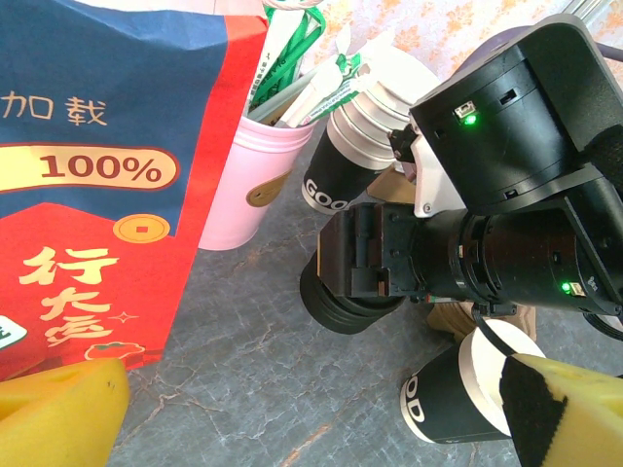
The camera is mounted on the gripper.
Q: Quick one: the surface at (189, 385) nearer the lens than the surface at (18, 58)? Yes or no?
A: no
Q: In terms of distance from the camera, does the surface at (602, 197) exceed the surface at (90, 93)? Yes or no?
A: yes
Q: The surface at (292, 95) is how far from the camera? Measure in inches.
A: 11.8
Q: Work out whether the surface at (273, 159) or the surface at (447, 450) is the more distant one.
A: surface at (447, 450)
